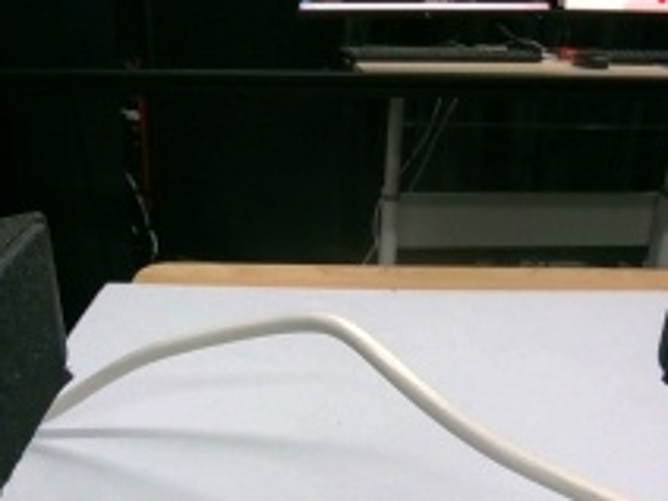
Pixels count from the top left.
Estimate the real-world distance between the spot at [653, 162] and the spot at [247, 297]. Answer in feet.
About 7.2 feet

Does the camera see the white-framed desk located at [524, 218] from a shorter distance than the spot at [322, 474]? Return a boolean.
False

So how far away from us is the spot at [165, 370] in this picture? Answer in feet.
About 1.2 feet

